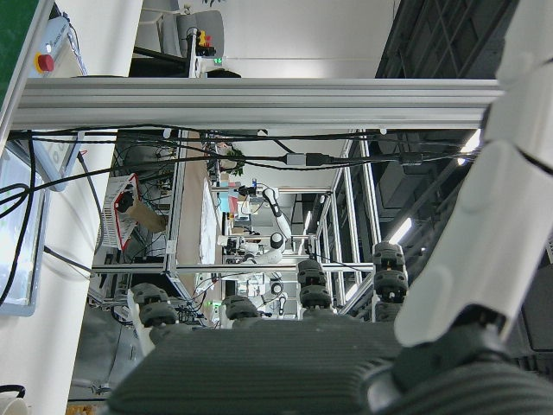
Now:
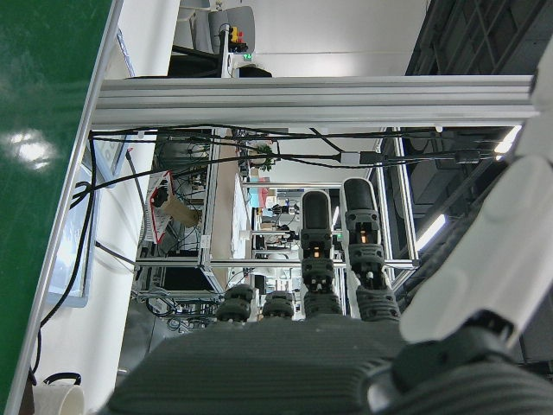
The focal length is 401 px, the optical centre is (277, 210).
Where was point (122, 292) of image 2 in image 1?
[76, 300]
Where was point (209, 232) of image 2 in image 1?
[175, 237]
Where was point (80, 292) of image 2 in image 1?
[26, 300]
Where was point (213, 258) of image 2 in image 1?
[180, 264]
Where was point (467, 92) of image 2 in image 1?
[409, 95]
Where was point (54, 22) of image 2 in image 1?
out of view
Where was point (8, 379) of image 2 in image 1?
out of view
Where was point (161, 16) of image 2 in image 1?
[120, 17]
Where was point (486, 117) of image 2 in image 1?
[428, 120]
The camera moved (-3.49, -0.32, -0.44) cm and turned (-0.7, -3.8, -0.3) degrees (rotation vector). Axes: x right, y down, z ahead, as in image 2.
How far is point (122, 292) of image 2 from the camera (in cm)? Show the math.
Match in image 1: (76, 300)
Lens distortion: small
With the camera's turn undone = (76, 300) rotated by (0.7, 3.8, 0.3) degrees = (108, 291)
Shift in x = 108 - 122 = -14 px
Pixels from centre = 108 - 277 = -169 px
Depth = (focal length * move right - pixels from centre * move ahead) / shift = (401 * (-3.49) - (-169) * (-0.44)) / (-14) = (-1399.49 - 74.36) / (-14) = -1473.85 / (-14) = 105.3 cm
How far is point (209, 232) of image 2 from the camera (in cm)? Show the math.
Match in image 1: (175, 237)
Lens distortion: small
With the camera's turn undone = (175, 237) rotated by (0.7, 3.8, 0.3) degrees = (203, 231)
Shift in x = 203 - 209 = -6 px, too small to triangulate
Depth ≈ 221.4 cm
